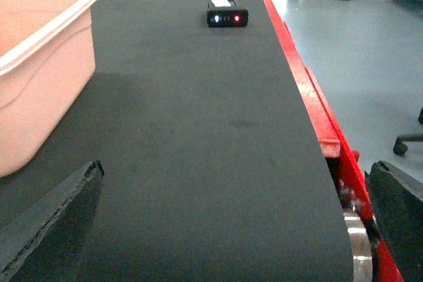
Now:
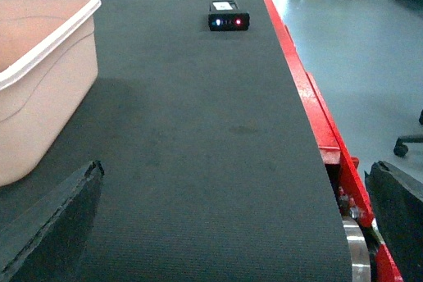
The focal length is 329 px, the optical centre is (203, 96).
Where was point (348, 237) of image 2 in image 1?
[349, 229]
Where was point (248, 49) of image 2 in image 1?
[247, 45]
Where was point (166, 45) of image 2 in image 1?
[164, 41]
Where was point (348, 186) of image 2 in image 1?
[349, 179]
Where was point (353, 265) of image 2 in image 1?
[354, 257]
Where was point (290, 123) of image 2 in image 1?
[290, 116]
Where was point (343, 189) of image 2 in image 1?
[343, 182]
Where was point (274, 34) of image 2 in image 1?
[273, 31]
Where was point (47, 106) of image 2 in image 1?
[42, 99]
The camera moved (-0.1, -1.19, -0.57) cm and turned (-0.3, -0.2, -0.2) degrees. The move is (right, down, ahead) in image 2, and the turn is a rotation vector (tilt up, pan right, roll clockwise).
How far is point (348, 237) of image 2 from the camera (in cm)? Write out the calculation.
In image 1: (349, 229)
Lens distortion: small
Without the rotation = (349, 229) rotated by (0.3, 0.2, 0.2) degrees = (350, 228)
Parallax in y = 228 - 237 = -9 px, too small to triangulate
Depth ≈ 33.5 cm
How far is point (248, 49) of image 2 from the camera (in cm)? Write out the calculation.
In image 1: (247, 45)
Lens distortion: small
Without the rotation = (247, 45) rotated by (0.3, 0.2, 0.2) degrees = (248, 43)
Parallax in y = 43 - 49 = -6 px, too small to triangulate
Depth ≈ 72.1 cm
